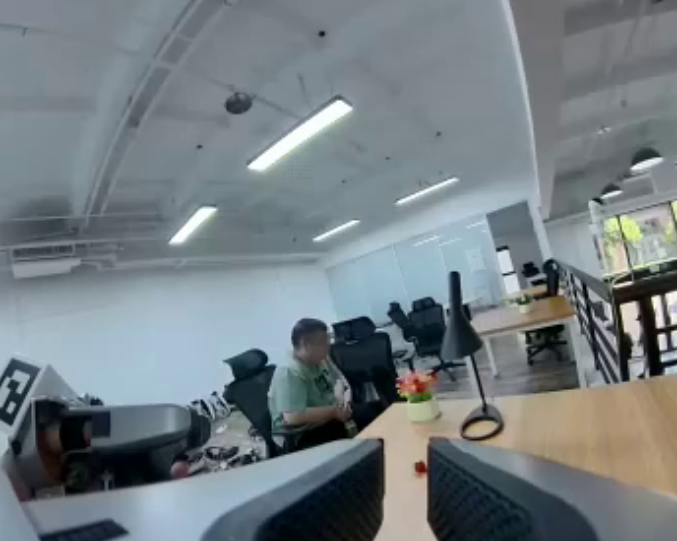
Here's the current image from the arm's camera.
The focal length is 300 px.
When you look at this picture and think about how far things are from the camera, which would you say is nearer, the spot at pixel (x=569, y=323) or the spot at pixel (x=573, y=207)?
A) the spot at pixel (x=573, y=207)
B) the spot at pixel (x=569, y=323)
B) the spot at pixel (x=569, y=323)
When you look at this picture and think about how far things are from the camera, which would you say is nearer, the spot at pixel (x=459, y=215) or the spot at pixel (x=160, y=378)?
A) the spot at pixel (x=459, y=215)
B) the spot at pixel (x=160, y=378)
B) the spot at pixel (x=160, y=378)
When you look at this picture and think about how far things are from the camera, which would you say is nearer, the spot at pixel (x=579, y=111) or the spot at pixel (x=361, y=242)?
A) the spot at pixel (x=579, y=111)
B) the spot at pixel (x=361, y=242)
A) the spot at pixel (x=579, y=111)
